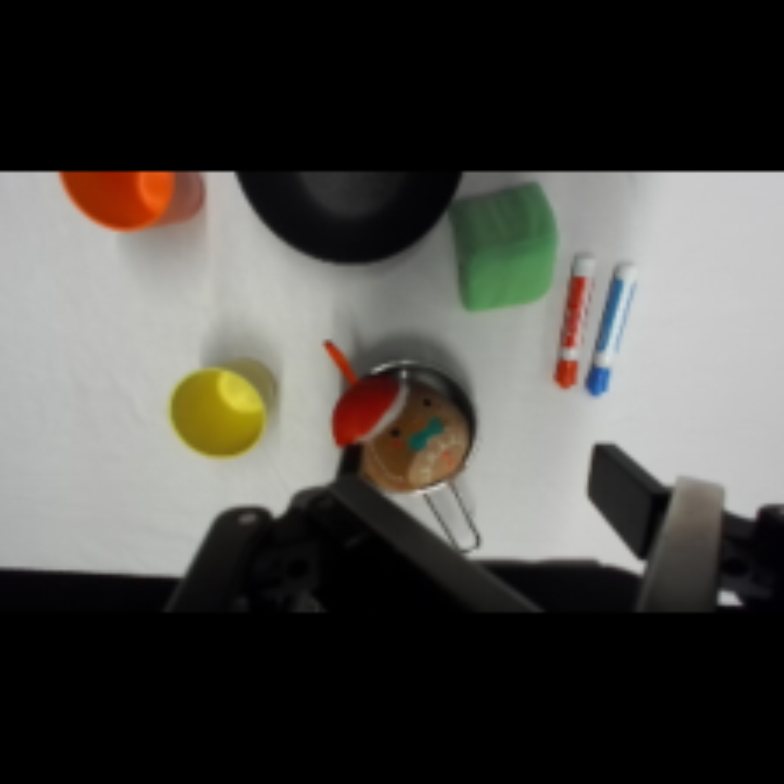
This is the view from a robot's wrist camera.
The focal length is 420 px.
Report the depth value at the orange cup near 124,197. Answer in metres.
The z-distance from the camera to the orange cup near 124,197 is 0.346 metres.
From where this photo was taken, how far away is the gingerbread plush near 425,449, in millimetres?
Seen from the camera, the gingerbread plush near 425,449 lies at a depth of 371 millimetres.
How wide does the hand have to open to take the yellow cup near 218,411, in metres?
Side to side, the width of the yellow cup near 218,411 is about 0.092 metres.
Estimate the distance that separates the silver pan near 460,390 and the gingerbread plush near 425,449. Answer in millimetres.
Taking depth into account, the silver pan near 460,390 and the gingerbread plush near 425,449 are 62 millimetres apart.
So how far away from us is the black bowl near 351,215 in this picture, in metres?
Relative to the camera, the black bowl near 351,215 sits at a depth of 0.377 metres.
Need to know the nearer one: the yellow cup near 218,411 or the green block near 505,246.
In the comparison between the yellow cup near 218,411 and the green block near 505,246, the closer to the camera is the green block.
